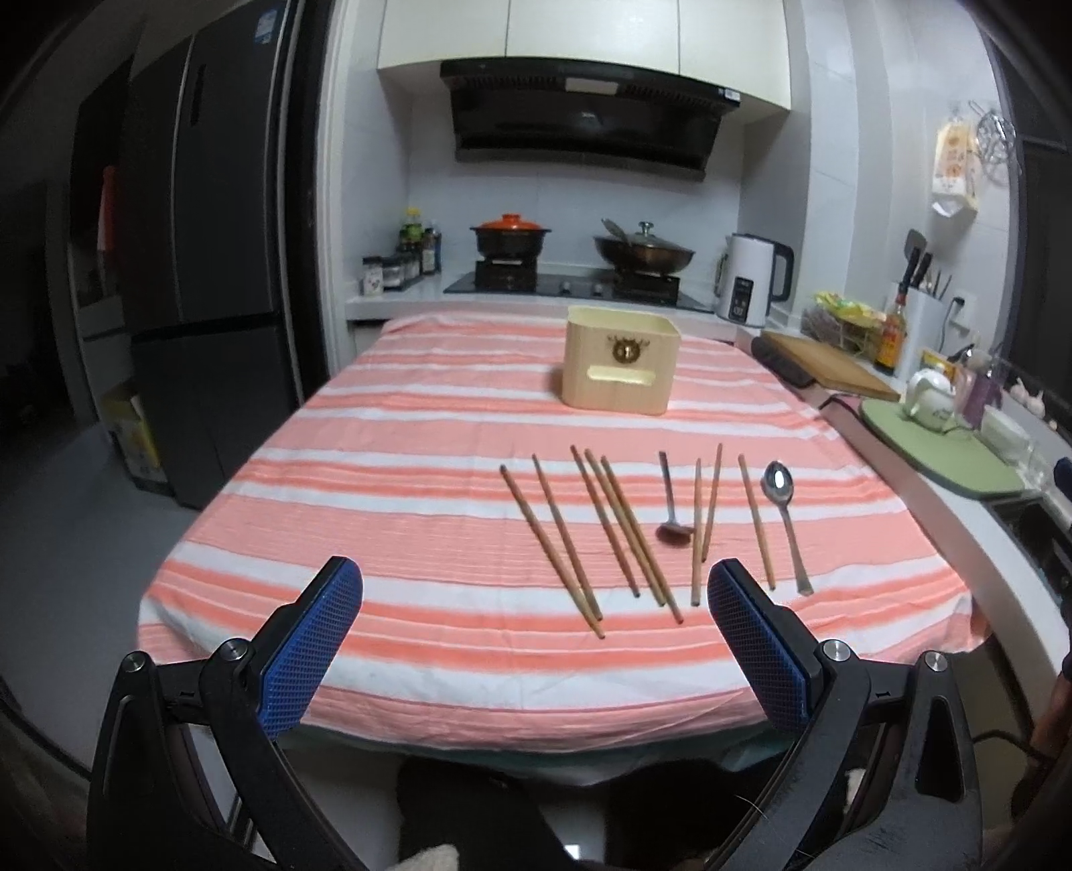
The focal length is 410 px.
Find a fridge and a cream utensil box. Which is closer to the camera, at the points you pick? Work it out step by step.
Fridge: pixel (221, 376), depth ~ 101.4 cm
Cream utensil box: pixel (620, 364), depth ~ 56.4 cm
Comparison: 56.4 < 101.4
Closer to the camera: cream utensil box
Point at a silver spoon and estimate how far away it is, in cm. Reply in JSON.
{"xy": [776, 476], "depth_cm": 43.5}
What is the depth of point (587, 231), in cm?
139.8
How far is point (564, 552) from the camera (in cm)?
35.2
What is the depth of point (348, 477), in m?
0.43
